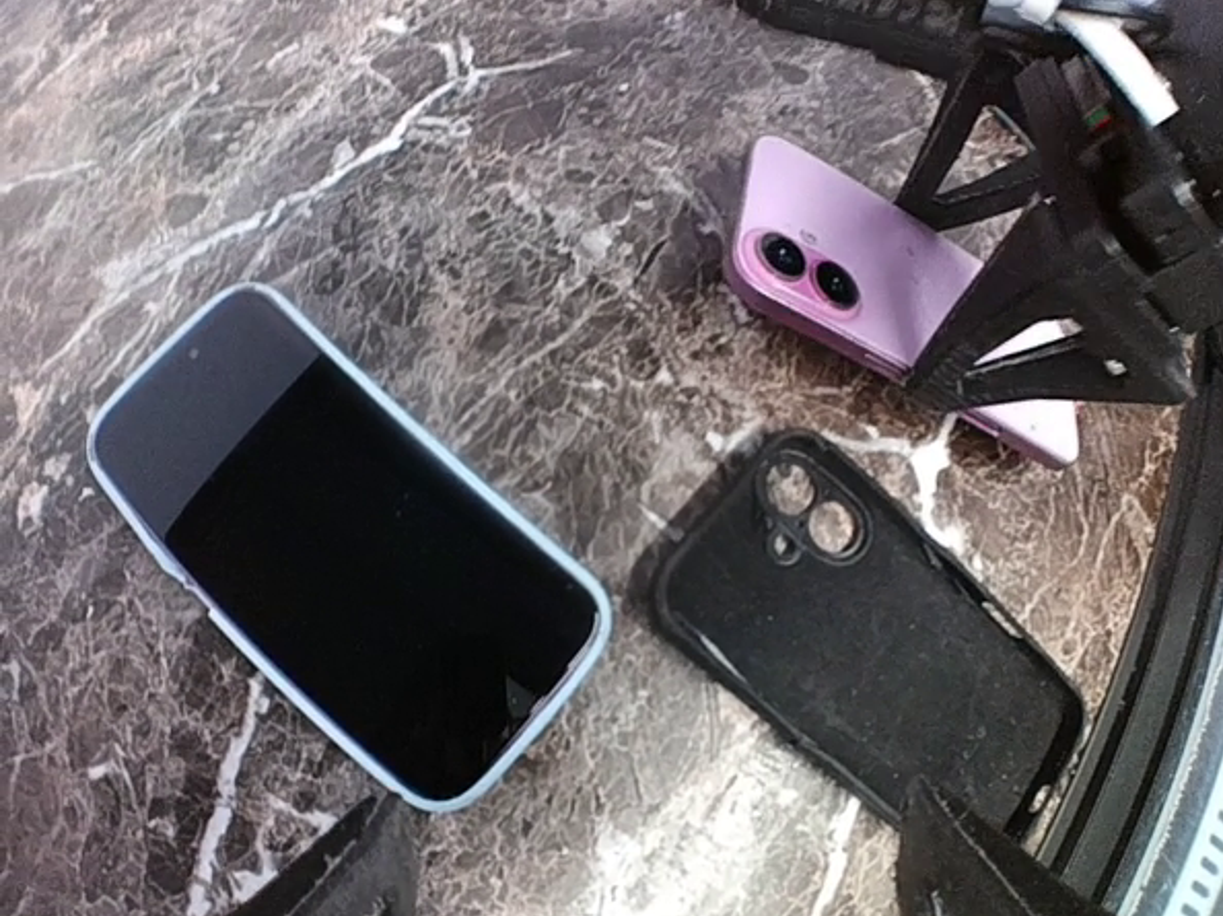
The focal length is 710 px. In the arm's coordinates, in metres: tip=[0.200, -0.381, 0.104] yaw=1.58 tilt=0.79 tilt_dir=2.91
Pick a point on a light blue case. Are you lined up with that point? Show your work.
Light blue case: at (550, 705)
Spot straight below the gripper: (579, 775)
Offset right in the picture ~ -0.009 m
Offset up in the picture ~ 0.019 m
Picture right, in the arm's axes = (cos(yaw), sin(yaw)) = (cos(1.58), sin(1.58)) = (-0.009, 1.000)
Picture up, in the arm's axes = (-sin(yaw), cos(yaw)) = (-1.000, -0.009)
Move = offset right * picture right + offset up * picture up = -0.009 * (-0.009, 1.000) + 0.019 * (-1.000, -0.009) = (-0.019, -0.009) m
Target = tip + move = (0.200, -0.381) + (-0.019, -0.009) = (0.181, -0.390) m
Distance to move = sqrt((-0.019)**2 + (-0.009)**2) = 0.021 m
Lined up (within 0.02 m)? 0.021 >= 0.02, so no
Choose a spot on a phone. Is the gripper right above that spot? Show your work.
Phone: at (427, 626)
Spot straight below the gripper: (579, 775)
Offset right in the picture ~ -0.040 m
Offset up in the picture ~ 0.038 m
Picture right, in the arm's axes = (cos(yaw), sin(yaw)) = (cos(1.58), sin(1.58)) = (-0.009, 1.000)
Picture up, in the arm's axes = (-sin(yaw), cos(yaw)) = (-1.000, -0.009)
Move = offset right * picture right + offset up * picture up = -0.040 * (-0.009, 1.000) + 0.038 * (-1.000, -0.009) = (-0.038, -0.040) m
Target = tip + move = (0.200, -0.381) + (-0.038, -0.040) = (0.162, -0.421) m
Distance to move = sqrt((-0.038)**2 + (-0.040)**2) = 0.055 m
Lined up (within 0.02 m)? 0.055 >= 0.02, so no
